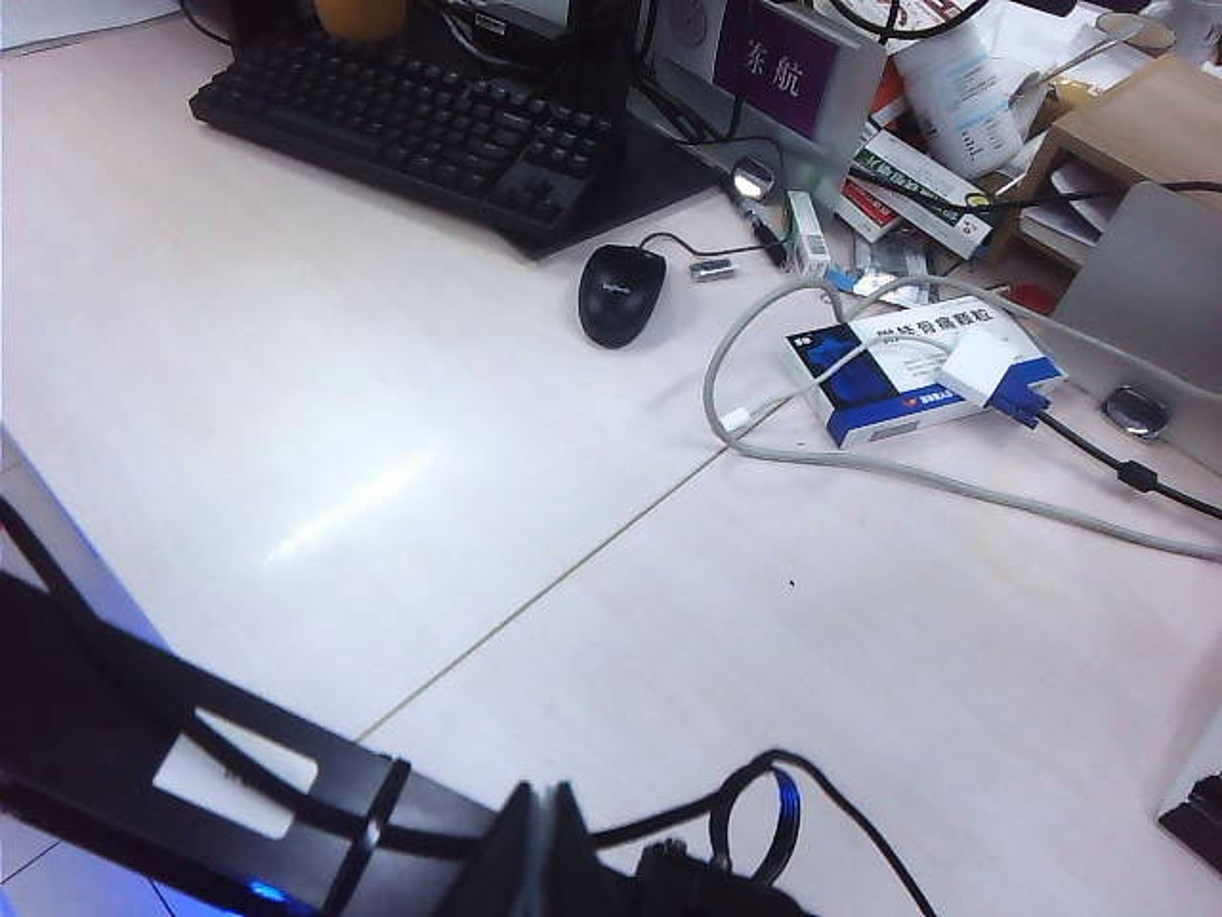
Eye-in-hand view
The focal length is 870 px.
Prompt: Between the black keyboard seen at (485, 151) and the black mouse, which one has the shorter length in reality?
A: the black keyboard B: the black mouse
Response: B: the black mouse

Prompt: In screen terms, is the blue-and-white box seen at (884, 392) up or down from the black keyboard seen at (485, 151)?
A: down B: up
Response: A: down

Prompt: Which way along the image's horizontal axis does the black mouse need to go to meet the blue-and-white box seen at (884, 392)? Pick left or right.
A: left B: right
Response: B: right

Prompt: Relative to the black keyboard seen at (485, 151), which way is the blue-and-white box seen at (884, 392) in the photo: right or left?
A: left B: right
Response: B: right

